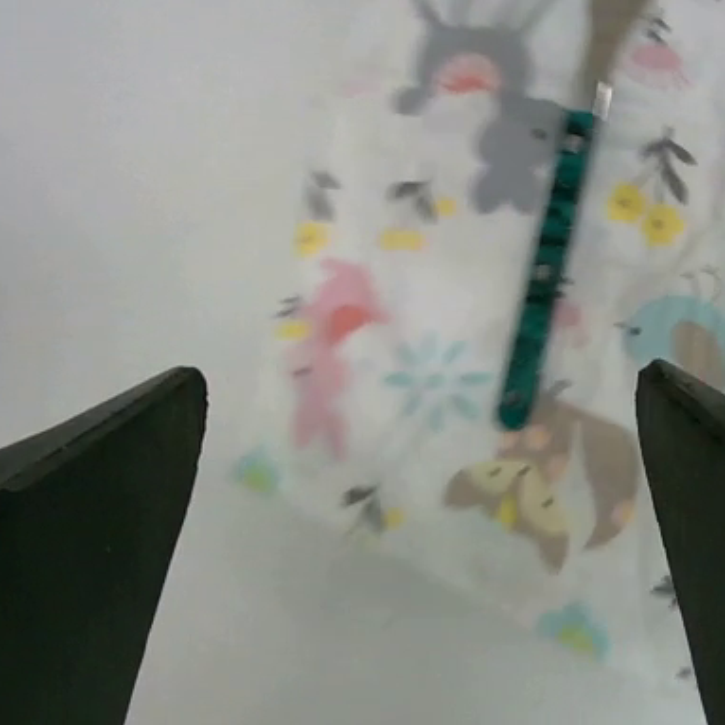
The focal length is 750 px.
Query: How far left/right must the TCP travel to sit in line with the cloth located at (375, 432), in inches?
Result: The left-right offset of the cloth located at (375, 432) with respect to the end effector is 0.8 in left.
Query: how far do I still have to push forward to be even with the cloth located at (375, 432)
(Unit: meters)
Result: The approach-axis offset between the TCP and the cloth located at (375, 432) is 0.061 m.
